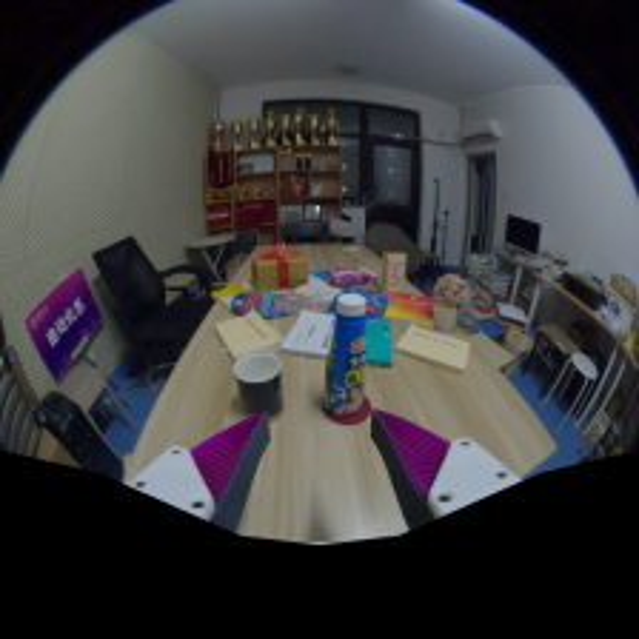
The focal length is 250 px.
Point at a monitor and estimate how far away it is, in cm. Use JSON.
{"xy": [523, 243], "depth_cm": 194.5}
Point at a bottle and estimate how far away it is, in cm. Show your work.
Location: (349, 355)
Edges: (332, 353), (364, 354)
Size in pixels = √((364 - 332)² + (354 - 353)²) = 32 px
Actual size ≈ 4.7 cm
Distance = focal length × actual size / size in pixels = 250 × 4.7 / 32 = 36.7 cm
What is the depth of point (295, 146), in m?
2.56
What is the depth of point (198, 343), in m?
0.63
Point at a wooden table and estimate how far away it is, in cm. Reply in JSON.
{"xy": [309, 472], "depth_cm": 32.1}
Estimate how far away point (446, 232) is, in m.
3.11
